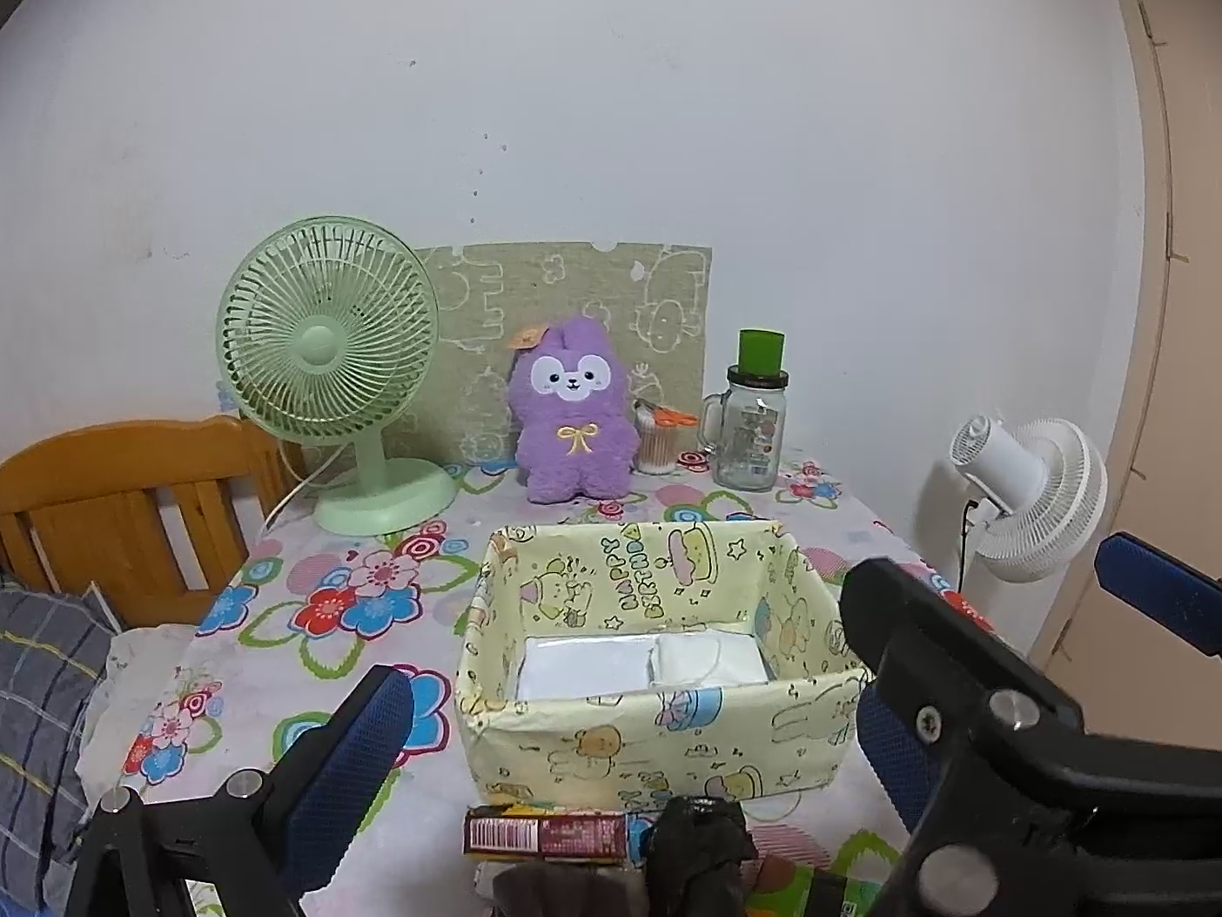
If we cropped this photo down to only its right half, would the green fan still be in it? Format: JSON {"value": "no"}
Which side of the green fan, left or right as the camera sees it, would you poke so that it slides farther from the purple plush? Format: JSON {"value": "right"}
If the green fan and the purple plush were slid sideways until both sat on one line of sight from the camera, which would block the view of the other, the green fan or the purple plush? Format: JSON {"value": "the green fan"}
